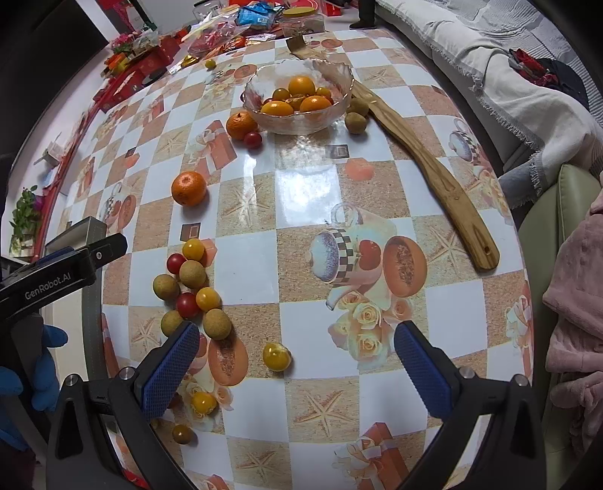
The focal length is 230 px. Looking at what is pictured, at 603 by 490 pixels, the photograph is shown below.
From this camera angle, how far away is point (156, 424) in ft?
0.589

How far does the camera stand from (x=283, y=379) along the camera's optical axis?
17.7 centimetres

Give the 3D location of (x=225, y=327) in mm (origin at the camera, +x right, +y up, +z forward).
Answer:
(-58, -58, 180)

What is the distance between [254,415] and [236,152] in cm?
27.6

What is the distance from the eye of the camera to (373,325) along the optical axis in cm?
17.6

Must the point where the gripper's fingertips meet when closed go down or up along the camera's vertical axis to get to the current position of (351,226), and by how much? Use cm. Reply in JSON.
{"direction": "up", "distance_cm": 6.4}

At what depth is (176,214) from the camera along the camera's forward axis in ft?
0.780

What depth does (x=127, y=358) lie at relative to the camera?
8.07 inches

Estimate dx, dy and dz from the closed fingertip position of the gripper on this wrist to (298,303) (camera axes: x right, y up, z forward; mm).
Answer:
(1, -2, 62)

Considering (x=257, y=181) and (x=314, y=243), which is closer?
(x=314, y=243)

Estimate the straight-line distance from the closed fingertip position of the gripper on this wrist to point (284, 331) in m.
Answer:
0.064

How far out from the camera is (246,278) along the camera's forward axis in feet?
0.670

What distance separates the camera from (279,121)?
19.6 cm

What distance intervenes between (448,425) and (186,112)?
0.437m

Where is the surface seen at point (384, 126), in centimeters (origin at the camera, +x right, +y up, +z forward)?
(9.8, 14.4, 21.4)

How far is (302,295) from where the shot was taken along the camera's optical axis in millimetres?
192

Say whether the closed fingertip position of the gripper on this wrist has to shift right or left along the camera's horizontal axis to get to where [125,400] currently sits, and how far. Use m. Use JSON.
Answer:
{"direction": "left", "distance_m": 0.056}

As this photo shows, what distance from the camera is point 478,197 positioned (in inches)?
6.95

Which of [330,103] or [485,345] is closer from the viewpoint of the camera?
[485,345]

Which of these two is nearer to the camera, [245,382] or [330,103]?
[245,382]

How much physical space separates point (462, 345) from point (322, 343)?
12.7 centimetres

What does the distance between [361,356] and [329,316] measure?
1.69 inches

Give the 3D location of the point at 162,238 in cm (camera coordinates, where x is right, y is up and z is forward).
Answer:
(-15.1, 2.2, 23.3)

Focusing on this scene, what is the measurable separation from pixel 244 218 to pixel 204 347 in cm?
13.0

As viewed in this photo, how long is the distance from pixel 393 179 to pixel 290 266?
13.1cm
